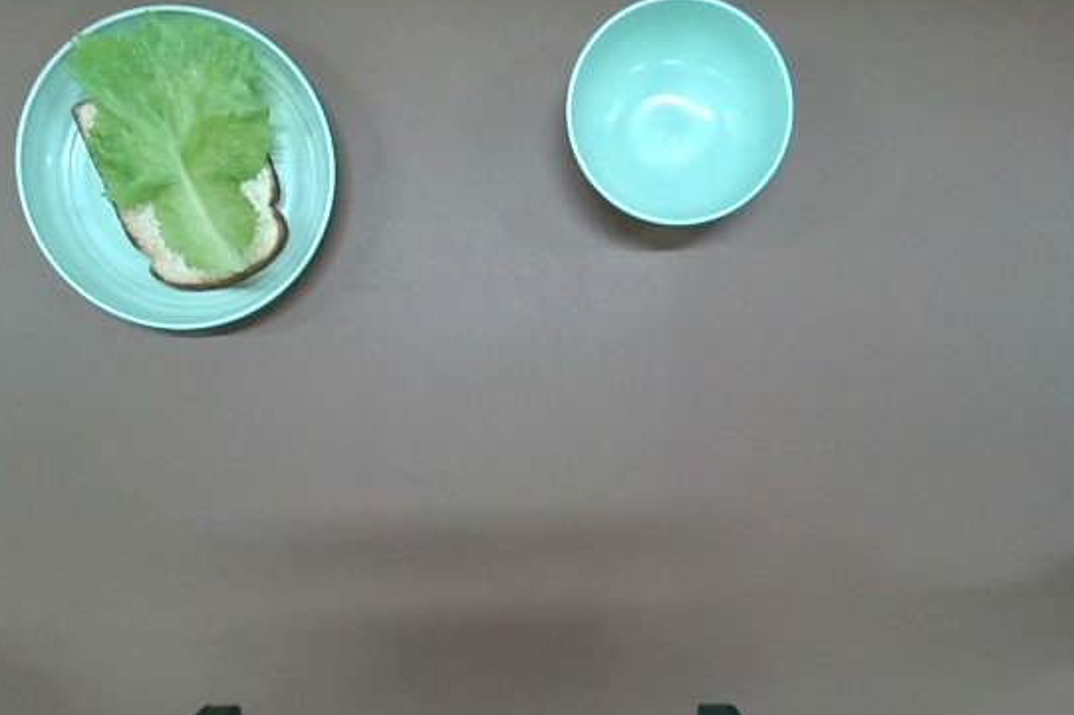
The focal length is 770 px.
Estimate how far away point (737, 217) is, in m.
0.52
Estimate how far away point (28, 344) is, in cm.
51.4
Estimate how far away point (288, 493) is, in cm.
52.6
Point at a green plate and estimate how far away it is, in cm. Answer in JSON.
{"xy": [58, 227], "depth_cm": 49.1}
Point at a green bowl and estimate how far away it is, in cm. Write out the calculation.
Pixel: (677, 104)
Opposite edges: (566, 110), (793, 110)
Apparent size = 793 − 566 = 227 px
Actual size ≈ 13.6 cm
Depth = focal length × actual size / apparent size = 770 × 13.6 / 227 = 46.1 cm
